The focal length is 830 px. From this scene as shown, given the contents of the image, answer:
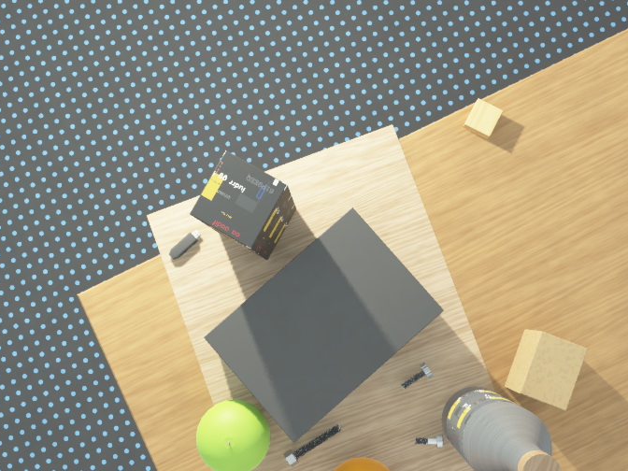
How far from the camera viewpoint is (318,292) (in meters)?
0.881

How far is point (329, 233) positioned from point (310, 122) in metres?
0.901

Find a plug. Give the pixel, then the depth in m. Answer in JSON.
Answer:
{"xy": [184, 245], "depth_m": 0.952}

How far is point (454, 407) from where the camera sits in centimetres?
87.9

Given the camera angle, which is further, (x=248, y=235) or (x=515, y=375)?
(x=515, y=375)

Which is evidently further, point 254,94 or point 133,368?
point 254,94

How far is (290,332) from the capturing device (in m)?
0.878

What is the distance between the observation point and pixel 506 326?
94.4 centimetres

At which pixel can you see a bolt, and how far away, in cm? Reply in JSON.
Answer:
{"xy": [306, 448], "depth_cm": 92.6}

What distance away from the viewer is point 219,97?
176.5 centimetres

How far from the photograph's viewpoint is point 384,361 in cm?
87.3

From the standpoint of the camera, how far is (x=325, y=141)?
5.746ft

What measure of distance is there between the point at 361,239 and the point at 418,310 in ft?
0.317

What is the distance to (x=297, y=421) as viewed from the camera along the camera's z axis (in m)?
0.870

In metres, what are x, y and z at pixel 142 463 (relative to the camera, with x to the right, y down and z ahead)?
(-0.353, 0.469, 1.703)

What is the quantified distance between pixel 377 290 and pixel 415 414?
16.3 centimetres

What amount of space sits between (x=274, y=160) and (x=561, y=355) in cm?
99.3

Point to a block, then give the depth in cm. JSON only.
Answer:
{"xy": [482, 119], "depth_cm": 94.9}

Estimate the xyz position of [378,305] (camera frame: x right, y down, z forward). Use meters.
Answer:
(0.068, 0.074, 0.878)

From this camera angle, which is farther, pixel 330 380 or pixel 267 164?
pixel 267 164
